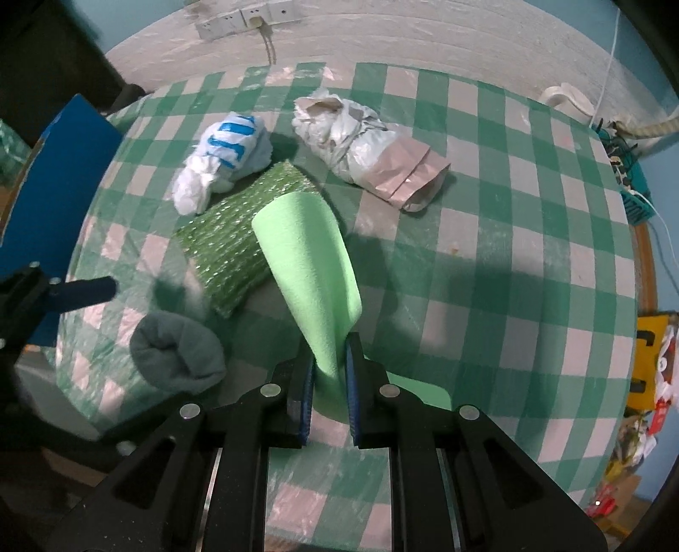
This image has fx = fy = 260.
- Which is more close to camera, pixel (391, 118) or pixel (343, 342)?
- pixel (343, 342)
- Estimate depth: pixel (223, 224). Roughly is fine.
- about 0.17 metres
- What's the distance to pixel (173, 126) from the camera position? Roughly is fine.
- about 0.22 metres
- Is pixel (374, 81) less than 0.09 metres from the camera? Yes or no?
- no
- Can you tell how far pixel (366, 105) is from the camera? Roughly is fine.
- about 0.19 metres
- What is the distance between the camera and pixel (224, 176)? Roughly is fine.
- about 0.17 metres
